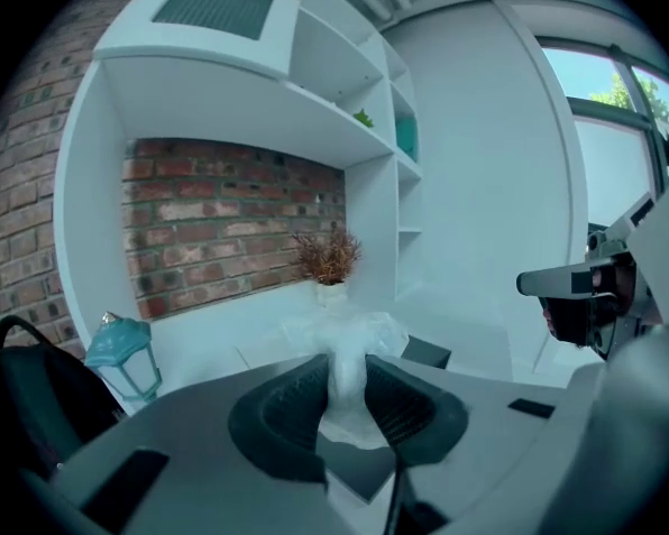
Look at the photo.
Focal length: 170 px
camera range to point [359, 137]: 16 inches
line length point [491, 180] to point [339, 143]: 26 inches
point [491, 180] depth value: 21 inches
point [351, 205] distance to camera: 25 inches
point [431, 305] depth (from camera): 20 inches
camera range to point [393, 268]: 22 inches
